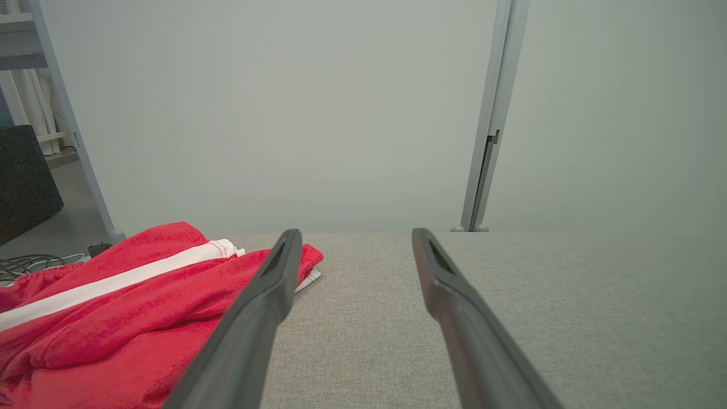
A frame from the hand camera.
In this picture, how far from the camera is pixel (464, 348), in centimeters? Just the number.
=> 6.2
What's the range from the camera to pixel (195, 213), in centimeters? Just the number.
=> 73.6
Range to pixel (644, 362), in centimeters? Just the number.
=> 23.4
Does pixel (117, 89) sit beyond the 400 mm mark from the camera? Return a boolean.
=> true
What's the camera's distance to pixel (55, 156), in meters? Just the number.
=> 2.192
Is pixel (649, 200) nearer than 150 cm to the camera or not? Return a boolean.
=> true
